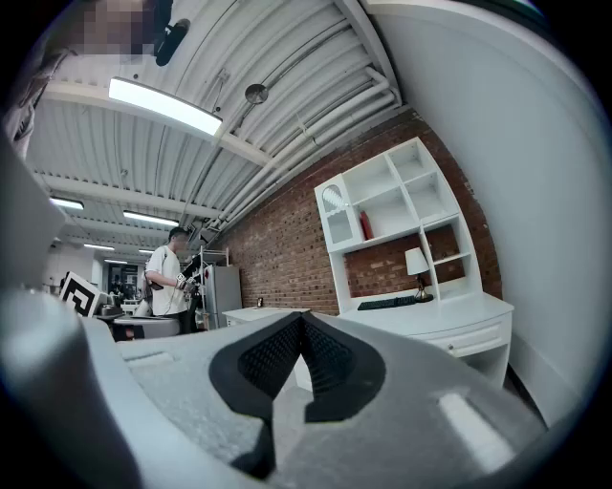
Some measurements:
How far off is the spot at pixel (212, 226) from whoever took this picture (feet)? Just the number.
9.9
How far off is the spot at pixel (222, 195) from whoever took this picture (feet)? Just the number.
8.6
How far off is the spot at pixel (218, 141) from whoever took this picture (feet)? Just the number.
4.5
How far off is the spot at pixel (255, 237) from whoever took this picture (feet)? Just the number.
8.2
